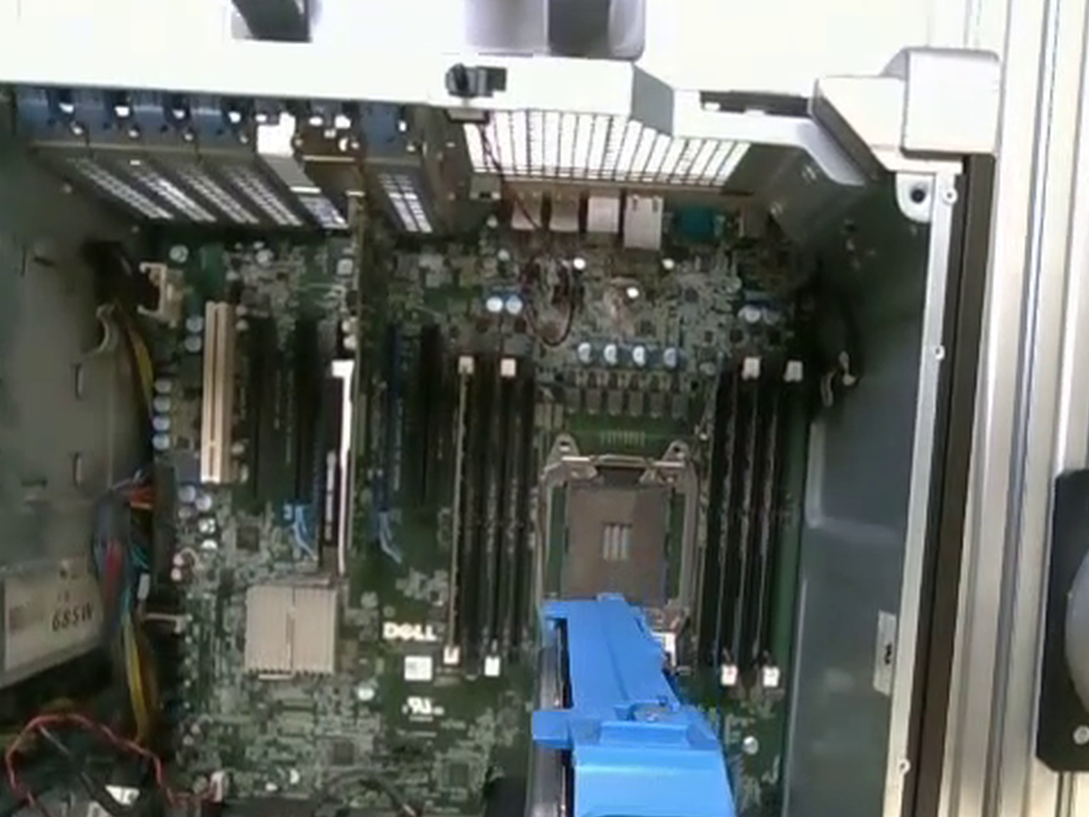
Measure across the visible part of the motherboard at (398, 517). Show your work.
Physical span: about 31.7 cm
Edges: (159, 517), (797, 517)
Span in pixels = 797 - 159 = 638 px
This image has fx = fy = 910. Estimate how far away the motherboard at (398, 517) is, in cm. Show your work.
Depth = focal length * physical span / span in pixels = 910 * 31.7 / 638 = 45.2 cm
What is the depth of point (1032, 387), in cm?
47.6
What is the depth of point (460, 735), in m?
0.463
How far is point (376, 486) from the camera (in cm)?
43.6
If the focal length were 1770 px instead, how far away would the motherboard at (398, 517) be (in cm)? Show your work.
Depth = focal length * physical span / span in pixels = 1770 * 31.7 / 638 = 87.9 cm
